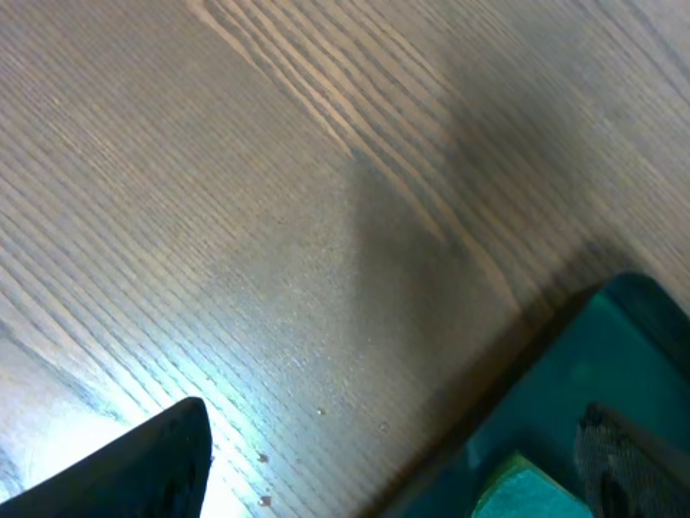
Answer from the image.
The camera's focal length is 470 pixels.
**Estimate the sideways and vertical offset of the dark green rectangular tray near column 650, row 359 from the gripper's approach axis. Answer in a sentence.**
The in-plane displacement from the gripper axis to the dark green rectangular tray near column 650, row 359 amounts to 0.159m right and 0.109m down.

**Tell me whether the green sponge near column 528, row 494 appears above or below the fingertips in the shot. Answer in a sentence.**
The green sponge near column 528, row 494 appears below the fingertips in the shot.

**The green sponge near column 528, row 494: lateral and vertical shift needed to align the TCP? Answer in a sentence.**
Centering the claw on the green sponge near column 528, row 494 means moving it 0.069m right and 0.138m down.

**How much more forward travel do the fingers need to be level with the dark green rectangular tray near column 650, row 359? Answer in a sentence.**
The fingertips would draw level with the dark green rectangular tray near column 650, row 359 after a forward move of 0.161m.

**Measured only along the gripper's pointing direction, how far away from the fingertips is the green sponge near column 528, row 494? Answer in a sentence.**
The approach depth from the fingertips to the green sponge near column 528, row 494 is about 0.089m.

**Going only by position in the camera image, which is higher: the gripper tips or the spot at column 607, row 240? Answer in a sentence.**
In the camera image, the spot at column 607, row 240 appears higher than the gripper tips.

